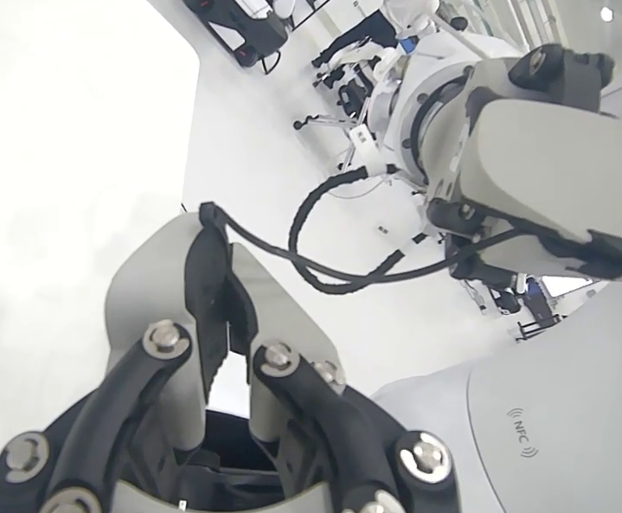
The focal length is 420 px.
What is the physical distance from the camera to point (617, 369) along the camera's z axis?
34.5 centimetres

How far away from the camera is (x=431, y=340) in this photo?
3.451m

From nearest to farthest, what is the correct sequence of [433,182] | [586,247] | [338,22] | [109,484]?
1. [109,484]
2. [586,247]
3. [433,182]
4. [338,22]

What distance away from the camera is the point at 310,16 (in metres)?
3.995

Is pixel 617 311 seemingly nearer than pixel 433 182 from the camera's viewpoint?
No

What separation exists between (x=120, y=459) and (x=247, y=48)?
295.1 centimetres

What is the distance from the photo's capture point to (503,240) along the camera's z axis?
13.8cm

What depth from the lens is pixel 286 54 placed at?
3728 mm

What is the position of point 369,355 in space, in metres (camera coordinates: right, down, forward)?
(0.337, 0.583, 2.578)

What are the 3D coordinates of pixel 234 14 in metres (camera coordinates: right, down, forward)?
(-0.449, -1.475, 2.420)

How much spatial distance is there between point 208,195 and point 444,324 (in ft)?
8.831

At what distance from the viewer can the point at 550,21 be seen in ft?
18.157

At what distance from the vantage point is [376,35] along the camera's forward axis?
3.850 m

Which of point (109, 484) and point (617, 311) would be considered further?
point (617, 311)

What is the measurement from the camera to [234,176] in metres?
2.121

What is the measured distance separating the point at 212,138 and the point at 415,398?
1.903 m

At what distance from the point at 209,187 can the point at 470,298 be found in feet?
12.209

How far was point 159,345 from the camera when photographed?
0.084 m

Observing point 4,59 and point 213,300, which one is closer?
point 213,300

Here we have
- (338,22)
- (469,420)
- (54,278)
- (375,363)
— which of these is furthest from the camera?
(338,22)

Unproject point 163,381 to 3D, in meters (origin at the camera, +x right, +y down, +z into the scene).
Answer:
(-0.030, 0.026, 0.081)

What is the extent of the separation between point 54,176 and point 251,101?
2.620 metres

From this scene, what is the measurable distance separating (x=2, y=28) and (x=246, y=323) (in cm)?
38.6
